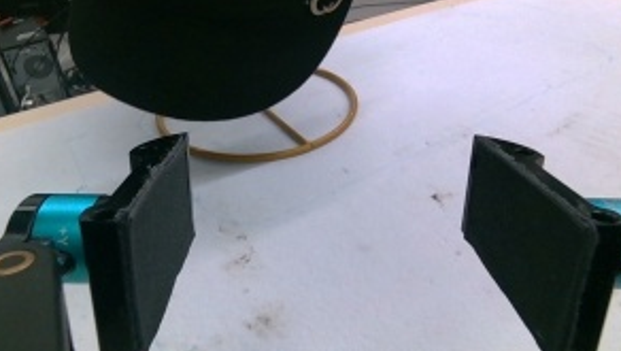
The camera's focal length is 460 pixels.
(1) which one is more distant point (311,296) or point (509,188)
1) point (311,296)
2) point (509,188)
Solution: 1)
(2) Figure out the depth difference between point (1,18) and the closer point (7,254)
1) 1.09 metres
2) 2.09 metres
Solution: 2)
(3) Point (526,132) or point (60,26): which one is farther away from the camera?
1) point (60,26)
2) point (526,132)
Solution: 1)
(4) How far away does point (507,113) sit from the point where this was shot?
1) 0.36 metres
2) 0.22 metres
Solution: 1)
